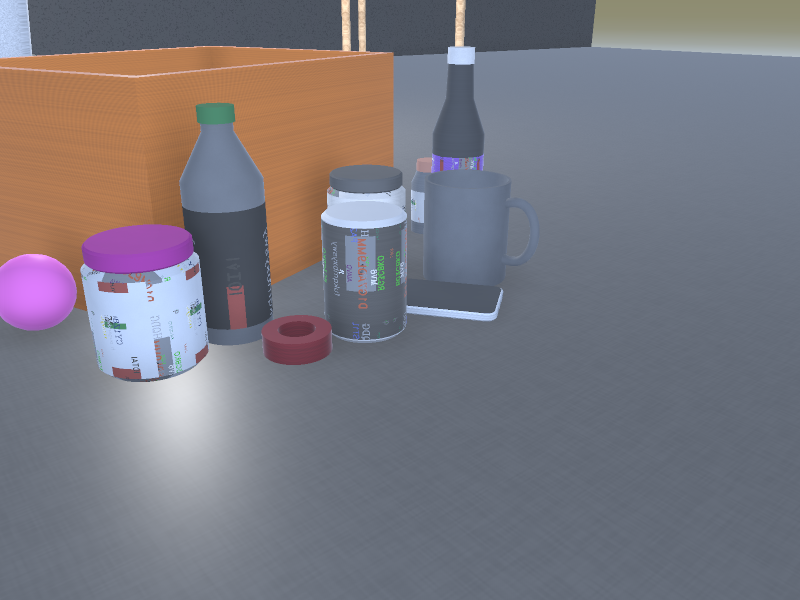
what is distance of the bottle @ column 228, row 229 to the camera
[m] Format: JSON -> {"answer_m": 0.571}
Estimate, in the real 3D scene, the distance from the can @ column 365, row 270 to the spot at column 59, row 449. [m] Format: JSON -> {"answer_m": 0.261}
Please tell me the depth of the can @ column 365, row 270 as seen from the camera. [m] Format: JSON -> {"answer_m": 0.585}
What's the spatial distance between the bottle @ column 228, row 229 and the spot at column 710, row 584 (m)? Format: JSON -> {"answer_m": 0.418}
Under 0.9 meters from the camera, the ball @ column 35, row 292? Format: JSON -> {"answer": true}
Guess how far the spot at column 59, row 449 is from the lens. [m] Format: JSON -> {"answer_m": 0.465}
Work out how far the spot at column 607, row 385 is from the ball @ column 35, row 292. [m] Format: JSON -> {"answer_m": 0.480}
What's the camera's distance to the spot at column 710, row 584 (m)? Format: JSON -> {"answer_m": 0.358}
